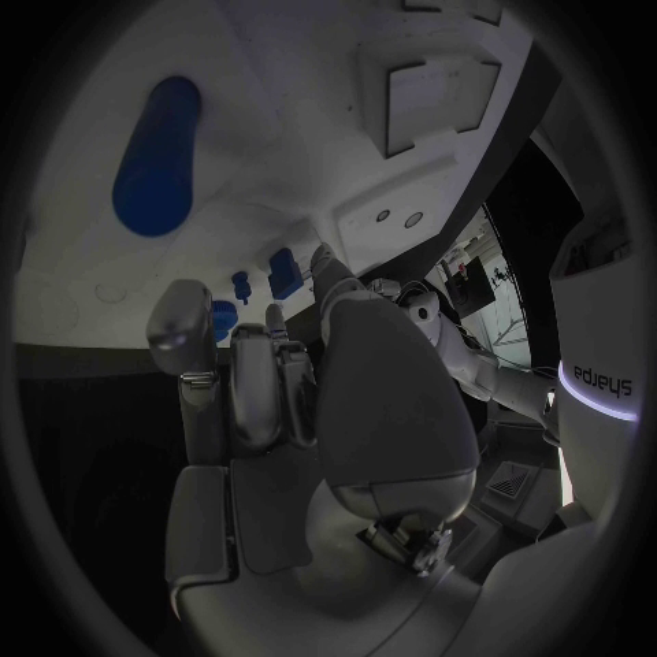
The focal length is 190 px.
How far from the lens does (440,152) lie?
0.100 m

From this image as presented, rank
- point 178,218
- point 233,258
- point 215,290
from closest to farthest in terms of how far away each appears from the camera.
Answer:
point 178,218, point 233,258, point 215,290

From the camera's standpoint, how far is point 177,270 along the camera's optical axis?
99mm

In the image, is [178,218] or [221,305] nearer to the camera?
[178,218]

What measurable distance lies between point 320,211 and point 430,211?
127 millimetres

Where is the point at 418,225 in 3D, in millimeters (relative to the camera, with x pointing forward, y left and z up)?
(182, -108, 93)

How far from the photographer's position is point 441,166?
4.21 inches

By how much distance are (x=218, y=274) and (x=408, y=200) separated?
6.44 inches

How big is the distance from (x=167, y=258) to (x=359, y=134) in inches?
4.92

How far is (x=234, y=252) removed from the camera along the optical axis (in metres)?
0.118

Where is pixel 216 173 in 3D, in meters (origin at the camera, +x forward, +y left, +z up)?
(0.054, 0.041, 0.047)

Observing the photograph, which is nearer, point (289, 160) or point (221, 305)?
point (289, 160)

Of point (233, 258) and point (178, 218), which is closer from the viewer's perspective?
point (178, 218)

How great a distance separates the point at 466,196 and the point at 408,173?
0.496 feet

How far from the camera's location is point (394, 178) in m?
0.115

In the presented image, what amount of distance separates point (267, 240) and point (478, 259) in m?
1.823

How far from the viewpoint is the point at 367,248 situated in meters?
0.189

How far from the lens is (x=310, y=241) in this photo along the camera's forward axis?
0.134 meters

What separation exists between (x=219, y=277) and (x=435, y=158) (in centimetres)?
18.8

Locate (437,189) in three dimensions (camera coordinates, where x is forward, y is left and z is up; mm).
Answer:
(131, -104, 101)

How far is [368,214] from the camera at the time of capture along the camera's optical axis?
13.3 cm

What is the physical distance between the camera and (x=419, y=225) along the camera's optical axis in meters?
0.184

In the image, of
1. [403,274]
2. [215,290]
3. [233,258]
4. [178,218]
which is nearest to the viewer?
[178,218]
